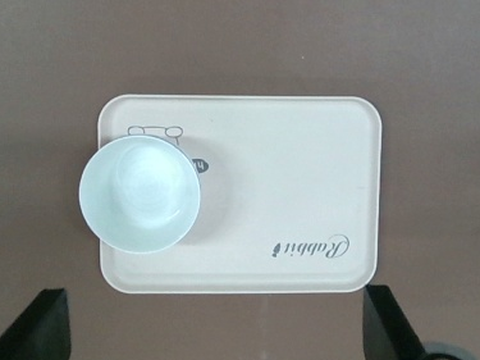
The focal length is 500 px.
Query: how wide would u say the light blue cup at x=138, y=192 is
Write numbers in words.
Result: One hundred nineteen millimetres
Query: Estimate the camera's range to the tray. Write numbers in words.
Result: Five hundred forty-eight millimetres
